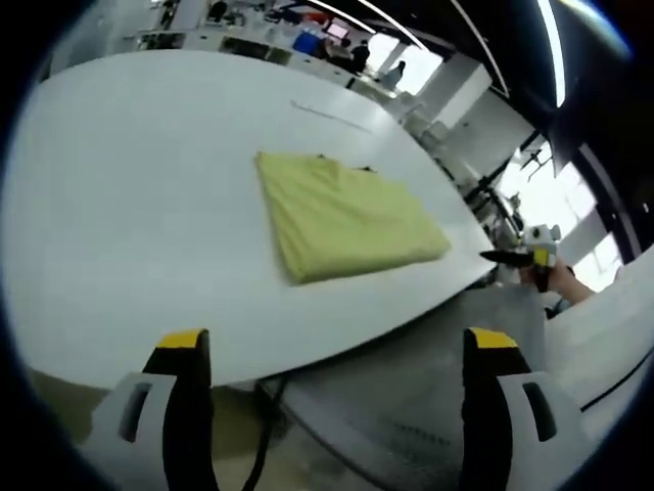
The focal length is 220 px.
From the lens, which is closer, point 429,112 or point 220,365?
point 220,365

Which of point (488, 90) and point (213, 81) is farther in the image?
point (488, 90)

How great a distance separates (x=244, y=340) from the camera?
0.529 ft

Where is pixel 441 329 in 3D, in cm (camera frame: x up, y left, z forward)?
(-14.5, -17.4, 30.4)

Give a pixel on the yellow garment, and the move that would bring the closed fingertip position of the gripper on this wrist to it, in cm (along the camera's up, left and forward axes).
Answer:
[341, 226], offset (7.0, -1.1, 16.5)

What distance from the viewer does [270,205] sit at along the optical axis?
262mm

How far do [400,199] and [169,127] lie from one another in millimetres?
468

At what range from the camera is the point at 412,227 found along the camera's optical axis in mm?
389

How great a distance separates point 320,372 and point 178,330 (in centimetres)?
13.5

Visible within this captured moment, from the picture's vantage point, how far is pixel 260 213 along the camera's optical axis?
9.78 inches

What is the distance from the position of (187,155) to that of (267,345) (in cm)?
26.5

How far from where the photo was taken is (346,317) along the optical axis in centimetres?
22.7

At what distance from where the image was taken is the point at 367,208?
35.3 centimetres

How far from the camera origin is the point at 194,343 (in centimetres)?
7.3

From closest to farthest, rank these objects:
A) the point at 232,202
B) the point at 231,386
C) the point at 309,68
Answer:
the point at 231,386, the point at 232,202, the point at 309,68

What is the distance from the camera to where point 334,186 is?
345 mm

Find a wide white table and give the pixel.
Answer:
(123, 205)

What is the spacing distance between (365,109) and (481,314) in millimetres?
960

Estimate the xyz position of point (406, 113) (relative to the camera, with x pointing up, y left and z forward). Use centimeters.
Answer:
(158.5, -87.5, 225.1)
